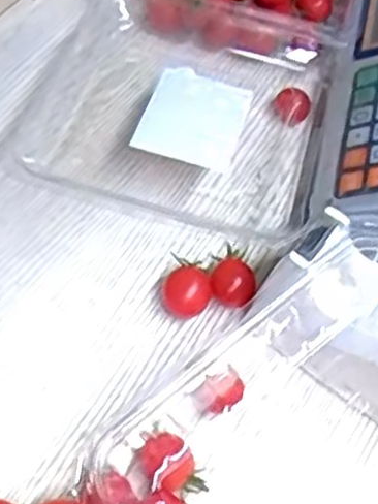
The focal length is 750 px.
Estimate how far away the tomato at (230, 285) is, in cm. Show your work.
Opposite edges: (234, 256), (234, 308)
Real size ≈ 2.9 cm
Size in pixels = 308 - 256 = 52 px
Distance from the camera = focal length × real size / size in pixels = 750 × 2.9 / 52 = 41.8 cm
